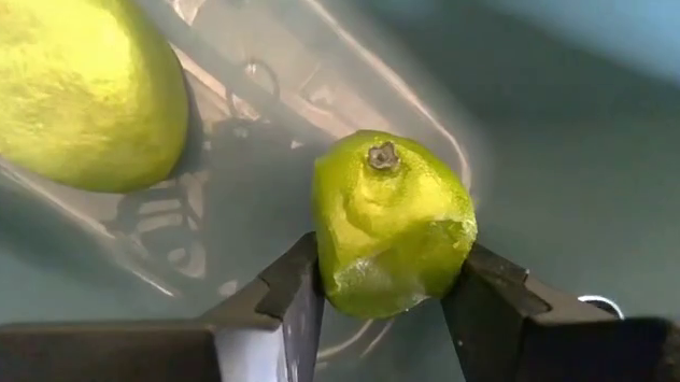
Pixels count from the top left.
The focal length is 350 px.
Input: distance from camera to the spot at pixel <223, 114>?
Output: 11.2 centimetres.
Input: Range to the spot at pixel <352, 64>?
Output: 11.9 centimetres.
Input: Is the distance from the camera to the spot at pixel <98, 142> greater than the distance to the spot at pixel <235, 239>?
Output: No.
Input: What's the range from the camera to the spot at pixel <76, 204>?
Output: 10.6 centimetres.
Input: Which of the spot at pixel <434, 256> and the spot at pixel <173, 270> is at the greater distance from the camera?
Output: The spot at pixel <173, 270>.
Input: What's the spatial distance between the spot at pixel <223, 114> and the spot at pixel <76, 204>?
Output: 5.2 centimetres.
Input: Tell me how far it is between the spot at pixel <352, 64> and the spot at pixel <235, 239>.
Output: 7.1 centimetres.
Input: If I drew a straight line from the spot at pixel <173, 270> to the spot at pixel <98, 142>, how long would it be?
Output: 5.0 centimetres.
